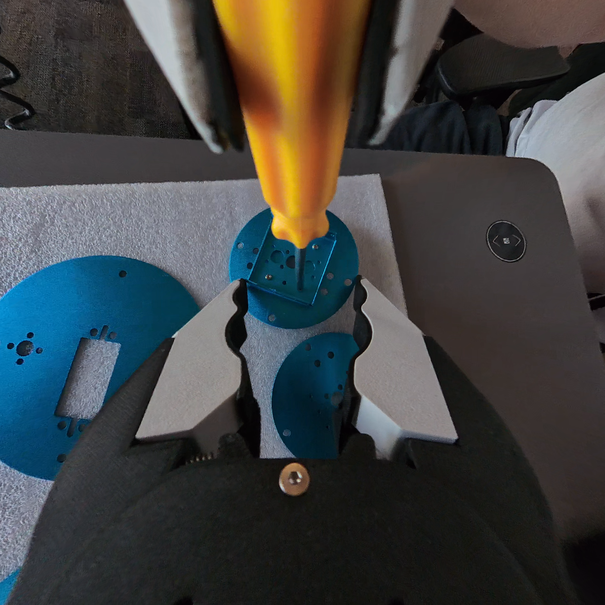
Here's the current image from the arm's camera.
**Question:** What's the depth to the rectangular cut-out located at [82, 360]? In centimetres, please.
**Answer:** 14.1 centimetres.

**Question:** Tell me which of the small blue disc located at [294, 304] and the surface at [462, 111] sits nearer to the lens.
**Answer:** The small blue disc located at [294, 304].

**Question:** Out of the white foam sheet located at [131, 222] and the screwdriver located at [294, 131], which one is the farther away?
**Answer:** The white foam sheet.

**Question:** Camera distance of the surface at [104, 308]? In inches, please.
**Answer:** 5.8 inches.

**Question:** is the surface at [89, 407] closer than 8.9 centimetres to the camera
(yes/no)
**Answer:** No.

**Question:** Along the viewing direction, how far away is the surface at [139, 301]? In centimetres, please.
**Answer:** 15.0 centimetres.

